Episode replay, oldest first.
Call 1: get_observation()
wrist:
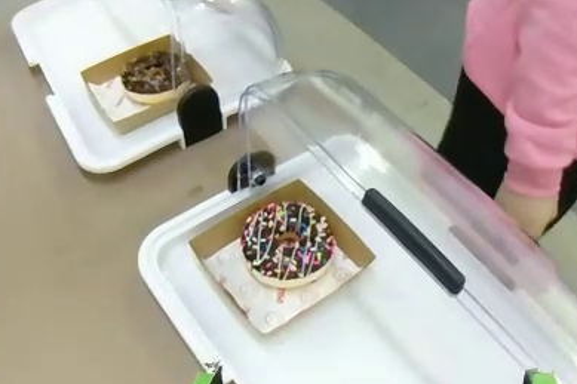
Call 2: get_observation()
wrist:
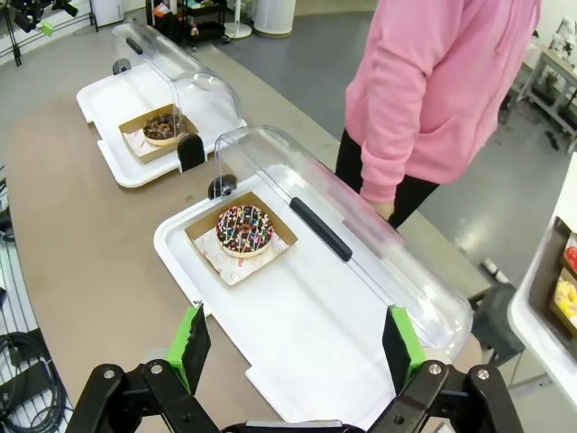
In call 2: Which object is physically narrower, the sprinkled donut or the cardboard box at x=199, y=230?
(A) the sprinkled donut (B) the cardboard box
A
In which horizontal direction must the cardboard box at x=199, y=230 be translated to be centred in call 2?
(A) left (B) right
B
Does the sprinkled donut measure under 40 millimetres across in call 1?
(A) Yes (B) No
B
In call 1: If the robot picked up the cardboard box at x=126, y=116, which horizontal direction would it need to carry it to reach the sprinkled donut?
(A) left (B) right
B
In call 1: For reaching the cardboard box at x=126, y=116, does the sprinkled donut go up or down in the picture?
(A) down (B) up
B
